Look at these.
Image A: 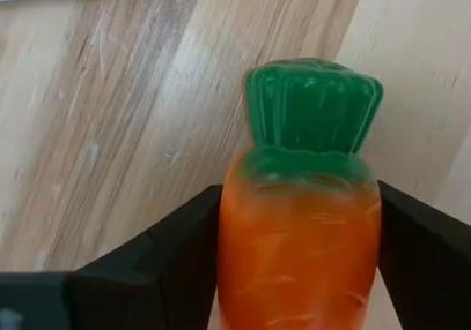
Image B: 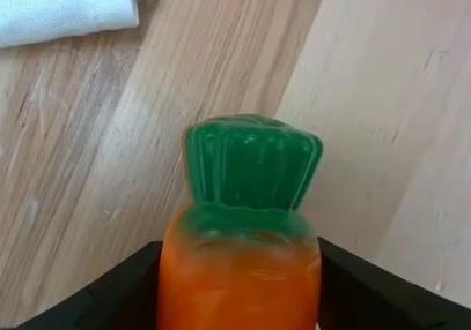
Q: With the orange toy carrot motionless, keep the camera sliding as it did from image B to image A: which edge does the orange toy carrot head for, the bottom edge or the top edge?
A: the top edge
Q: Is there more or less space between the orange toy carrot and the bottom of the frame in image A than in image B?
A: more
